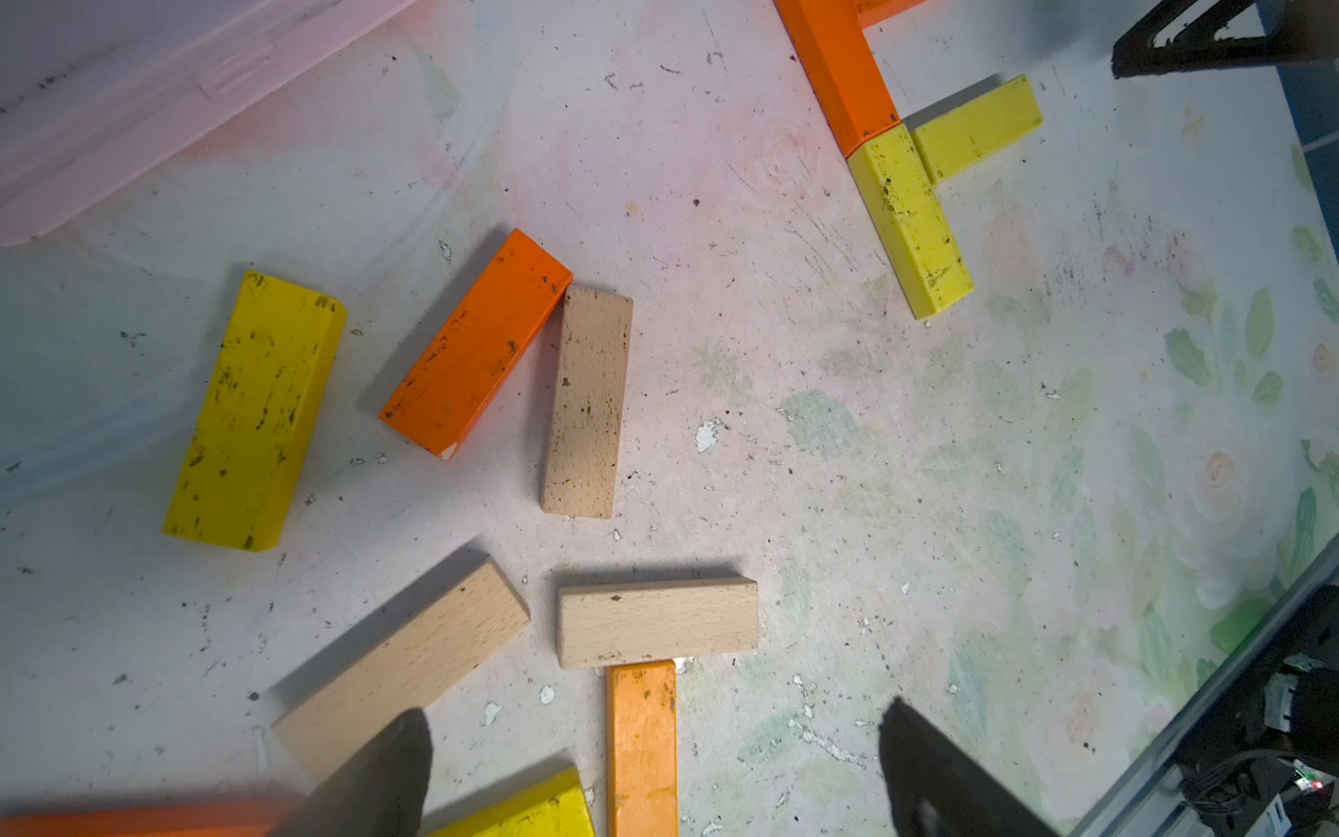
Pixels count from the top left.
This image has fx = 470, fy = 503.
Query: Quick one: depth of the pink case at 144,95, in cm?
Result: around 14.8 cm
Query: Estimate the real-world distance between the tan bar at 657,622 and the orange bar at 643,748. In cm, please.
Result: around 4.9 cm
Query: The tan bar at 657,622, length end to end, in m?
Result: around 0.089 m
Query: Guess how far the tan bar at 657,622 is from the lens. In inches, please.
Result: around 7.9 in
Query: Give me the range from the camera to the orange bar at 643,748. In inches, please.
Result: around 7.9 in
